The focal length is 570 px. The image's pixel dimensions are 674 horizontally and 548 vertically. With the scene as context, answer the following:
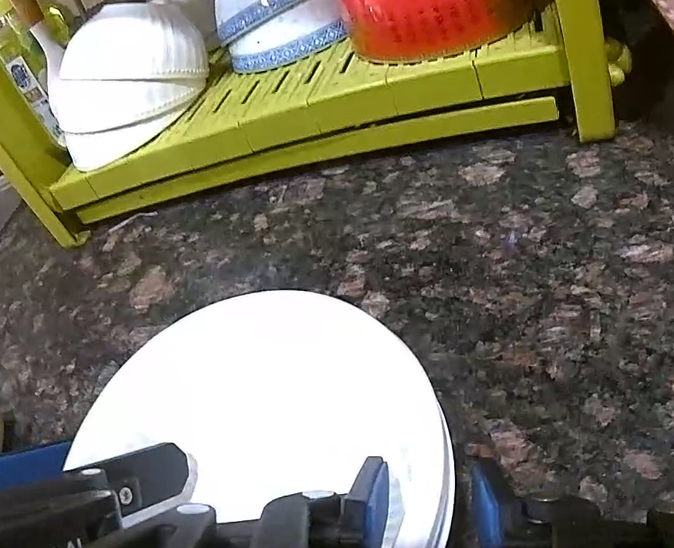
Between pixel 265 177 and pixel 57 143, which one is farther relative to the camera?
pixel 57 143

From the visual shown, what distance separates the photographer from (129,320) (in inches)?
13.71

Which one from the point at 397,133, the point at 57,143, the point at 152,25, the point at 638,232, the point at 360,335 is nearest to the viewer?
the point at 360,335

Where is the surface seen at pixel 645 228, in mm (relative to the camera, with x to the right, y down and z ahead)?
(139, -23, 235)

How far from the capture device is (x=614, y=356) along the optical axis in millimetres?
199

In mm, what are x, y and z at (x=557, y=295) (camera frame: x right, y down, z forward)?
(92, 8, 231)

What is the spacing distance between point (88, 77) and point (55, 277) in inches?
6.65

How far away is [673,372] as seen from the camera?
184 mm

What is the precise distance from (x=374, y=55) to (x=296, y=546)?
30.2 centimetres

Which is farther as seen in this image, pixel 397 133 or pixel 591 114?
pixel 397 133

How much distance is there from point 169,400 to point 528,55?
0.766 ft

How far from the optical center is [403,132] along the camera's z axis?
0.330 meters

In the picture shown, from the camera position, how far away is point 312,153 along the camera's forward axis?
358 millimetres

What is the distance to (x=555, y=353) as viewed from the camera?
0.212 m

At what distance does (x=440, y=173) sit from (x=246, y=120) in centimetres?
12.3

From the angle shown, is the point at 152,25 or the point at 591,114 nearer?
the point at 591,114

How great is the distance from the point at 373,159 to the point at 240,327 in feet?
0.670

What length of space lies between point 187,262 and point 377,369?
23.9 cm

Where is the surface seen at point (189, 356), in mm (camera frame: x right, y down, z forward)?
(-49, 26, 185)

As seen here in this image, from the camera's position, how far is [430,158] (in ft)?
1.095

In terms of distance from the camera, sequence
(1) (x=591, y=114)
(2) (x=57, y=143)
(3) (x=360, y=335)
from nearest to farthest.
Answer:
(3) (x=360, y=335) < (1) (x=591, y=114) < (2) (x=57, y=143)

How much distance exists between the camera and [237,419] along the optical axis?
0.634 ft

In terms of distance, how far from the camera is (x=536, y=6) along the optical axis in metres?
0.307
